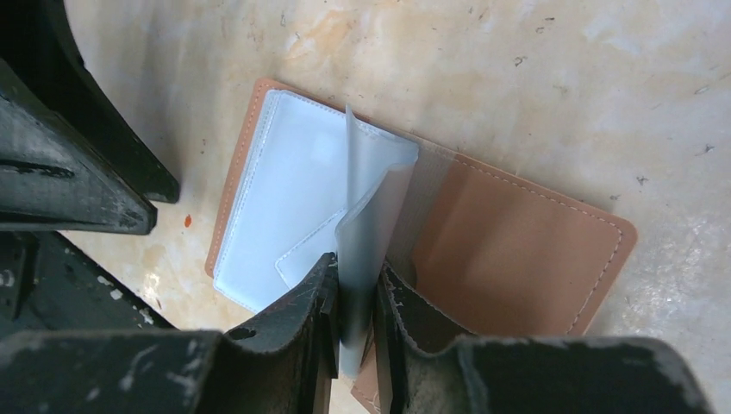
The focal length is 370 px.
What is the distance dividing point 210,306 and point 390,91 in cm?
14.7

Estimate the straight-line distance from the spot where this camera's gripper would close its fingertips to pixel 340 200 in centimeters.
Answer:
2.5

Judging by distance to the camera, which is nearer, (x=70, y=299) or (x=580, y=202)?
(x=580, y=202)

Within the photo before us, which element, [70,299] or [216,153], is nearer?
[216,153]

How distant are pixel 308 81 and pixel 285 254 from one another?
0.078m

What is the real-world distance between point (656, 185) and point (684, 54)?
0.039m

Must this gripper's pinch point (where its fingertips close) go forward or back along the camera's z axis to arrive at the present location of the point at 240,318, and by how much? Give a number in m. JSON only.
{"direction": "forward", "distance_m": 0.044}

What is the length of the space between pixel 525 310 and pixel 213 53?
0.624 ft

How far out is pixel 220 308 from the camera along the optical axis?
0.653 ft

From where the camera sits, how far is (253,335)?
0.071 meters

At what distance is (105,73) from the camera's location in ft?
0.781

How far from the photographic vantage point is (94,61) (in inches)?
9.59

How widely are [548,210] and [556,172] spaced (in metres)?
0.013

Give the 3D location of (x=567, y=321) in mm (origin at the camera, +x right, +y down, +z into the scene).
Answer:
(67, 37, 122)

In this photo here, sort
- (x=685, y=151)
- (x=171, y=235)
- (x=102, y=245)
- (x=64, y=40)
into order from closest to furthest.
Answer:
(x=685, y=151)
(x=64, y=40)
(x=171, y=235)
(x=102, y=245)

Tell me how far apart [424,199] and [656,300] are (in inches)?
3.16

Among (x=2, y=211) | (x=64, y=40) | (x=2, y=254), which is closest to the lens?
(x=2, y=211)

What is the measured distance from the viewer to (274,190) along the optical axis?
6.42 inches

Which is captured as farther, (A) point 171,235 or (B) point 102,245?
(B) point 102,245

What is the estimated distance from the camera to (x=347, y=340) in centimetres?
12.9

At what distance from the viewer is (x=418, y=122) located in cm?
14.6

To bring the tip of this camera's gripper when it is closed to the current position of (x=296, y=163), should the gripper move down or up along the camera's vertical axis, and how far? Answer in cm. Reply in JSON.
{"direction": "up", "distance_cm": 4.0}

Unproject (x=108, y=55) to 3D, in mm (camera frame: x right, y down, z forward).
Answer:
(-165, -99, 236)

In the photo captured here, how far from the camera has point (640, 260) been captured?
0.378 feet

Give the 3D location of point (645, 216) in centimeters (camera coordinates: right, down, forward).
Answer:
(8.7, 0.2, 11.4)

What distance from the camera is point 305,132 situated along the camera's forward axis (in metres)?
0.154

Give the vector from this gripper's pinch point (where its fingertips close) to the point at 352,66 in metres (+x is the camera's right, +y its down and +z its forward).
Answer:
(-0.002, -0.081, 0.009)
